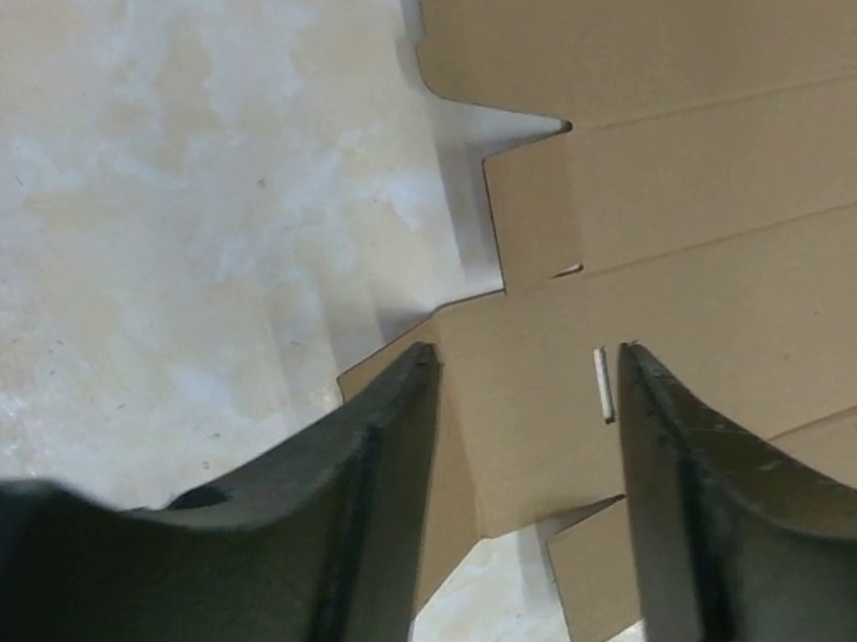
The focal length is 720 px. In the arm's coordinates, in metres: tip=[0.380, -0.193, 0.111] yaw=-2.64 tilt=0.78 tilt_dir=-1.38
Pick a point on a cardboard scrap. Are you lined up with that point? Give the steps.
Cardboard scrap: pixel (811, 212)
Going straight down, the gripper lands at: (443, 291)
Offset right in the picture ≈ 0.145 m
Offset up in the picture ≈ 0.024 m
Picture right, in the arm's axes = (cos(yaw), sin(yaw)) = (cos(-2.64), sin(-2.64)) = (-0.877, -0.481)
Picture up, in the arm's axes = (-sin(yaw), cos(yaw)) = (0.481, -0.877)
Move = offset right × picture right + offset up × picture up = 0.145 × (-0.877, -0.481) + 0.024 × (0.481, -0.877) = (-0.116, -0.091) m
New position = tip + move = (0.380, -0.193) + (-0.116, -0.091) = (0.264, -0.284) m
Length of the move = √((-0.116)² + (-0.091)²) = 0.147 m
Lined up (within 0.02 m)? 0.147 ≥ 0.02, so no
